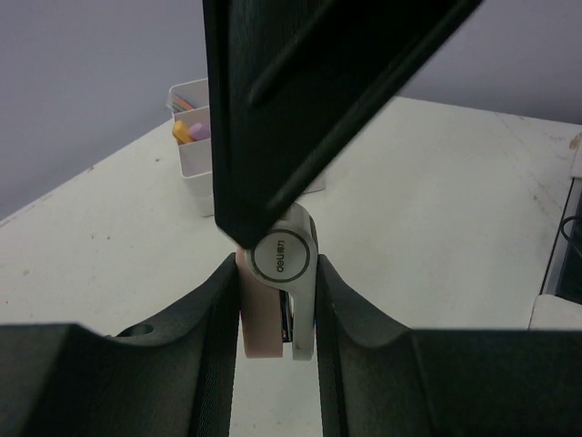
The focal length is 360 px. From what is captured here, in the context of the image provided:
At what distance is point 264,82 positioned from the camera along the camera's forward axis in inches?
3.02

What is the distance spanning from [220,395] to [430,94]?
706 mm

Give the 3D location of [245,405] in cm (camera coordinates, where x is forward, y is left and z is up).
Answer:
(30.2, 4.4, -15.8)

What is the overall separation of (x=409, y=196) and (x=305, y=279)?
14.77 inches

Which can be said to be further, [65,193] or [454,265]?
[65,193]

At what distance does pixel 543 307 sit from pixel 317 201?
0.28m

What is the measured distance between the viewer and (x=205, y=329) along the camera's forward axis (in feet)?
0.29

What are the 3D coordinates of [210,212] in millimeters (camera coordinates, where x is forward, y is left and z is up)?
(490, 119, 12)

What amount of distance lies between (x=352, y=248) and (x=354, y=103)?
352 mm

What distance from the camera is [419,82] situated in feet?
2.22

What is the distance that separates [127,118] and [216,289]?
71.7 centimetres

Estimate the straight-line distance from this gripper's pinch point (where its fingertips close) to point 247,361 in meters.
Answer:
0.22

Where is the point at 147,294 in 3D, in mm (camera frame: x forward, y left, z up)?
(407, 172, -84)

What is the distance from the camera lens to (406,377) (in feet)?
0.14

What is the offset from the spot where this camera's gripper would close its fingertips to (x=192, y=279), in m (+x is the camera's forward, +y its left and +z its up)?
(0.266, 0.114, -0.044)

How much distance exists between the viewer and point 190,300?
0.10 m

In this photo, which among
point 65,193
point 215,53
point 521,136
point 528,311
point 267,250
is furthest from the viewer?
point 65,193

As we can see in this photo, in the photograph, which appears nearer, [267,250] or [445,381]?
[445,381]

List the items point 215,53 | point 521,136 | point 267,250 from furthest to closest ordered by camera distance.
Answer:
point 521,136, point 267,250, point 215,53

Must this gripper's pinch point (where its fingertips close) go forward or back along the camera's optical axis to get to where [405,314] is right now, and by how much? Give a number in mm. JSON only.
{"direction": "forward", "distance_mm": 197}

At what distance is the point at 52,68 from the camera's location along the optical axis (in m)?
0.58

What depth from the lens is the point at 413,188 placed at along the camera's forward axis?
18.89 inches

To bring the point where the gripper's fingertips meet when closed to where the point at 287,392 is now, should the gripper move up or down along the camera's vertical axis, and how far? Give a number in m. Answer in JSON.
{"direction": "down", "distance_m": 0.124}

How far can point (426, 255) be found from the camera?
0.40 m

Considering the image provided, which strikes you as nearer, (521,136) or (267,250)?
(267,250)

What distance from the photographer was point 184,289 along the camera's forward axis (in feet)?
1.33

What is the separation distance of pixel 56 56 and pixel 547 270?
757 millimetres
